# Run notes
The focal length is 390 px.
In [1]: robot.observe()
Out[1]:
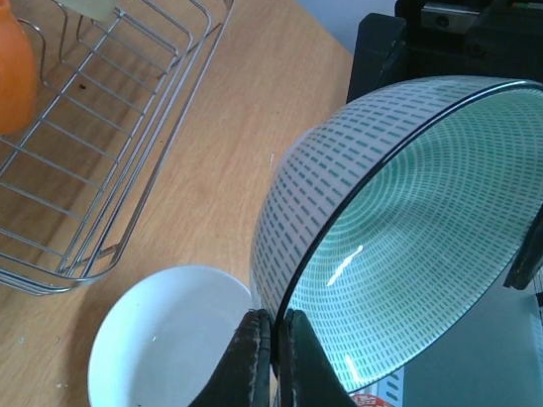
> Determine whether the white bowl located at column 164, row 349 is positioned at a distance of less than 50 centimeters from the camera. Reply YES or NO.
YES
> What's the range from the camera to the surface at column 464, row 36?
Approx. 16.4 centimeters
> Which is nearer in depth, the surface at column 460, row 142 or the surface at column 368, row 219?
The surface at column 460, row 142
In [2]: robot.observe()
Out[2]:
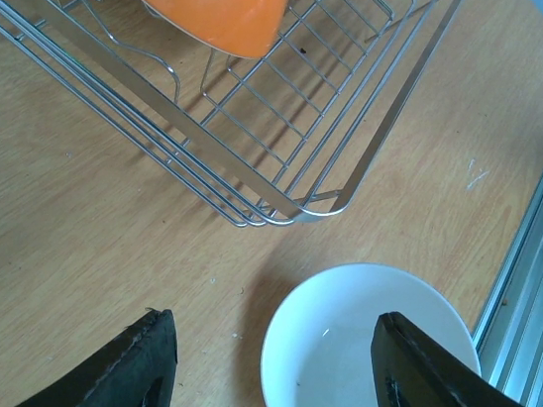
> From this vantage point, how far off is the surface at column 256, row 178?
Approx. 16.6 centimeters
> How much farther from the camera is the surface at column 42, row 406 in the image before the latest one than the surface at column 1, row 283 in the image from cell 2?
3.6 centimeters
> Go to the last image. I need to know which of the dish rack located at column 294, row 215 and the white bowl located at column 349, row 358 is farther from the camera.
The white bowl
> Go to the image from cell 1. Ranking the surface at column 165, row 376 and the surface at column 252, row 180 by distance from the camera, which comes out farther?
The surface at column 252, row 180
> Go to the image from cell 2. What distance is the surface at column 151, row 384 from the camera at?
Approx. 8.5 centimeters
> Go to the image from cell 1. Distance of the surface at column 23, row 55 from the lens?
Approx. 21.5 centimeters
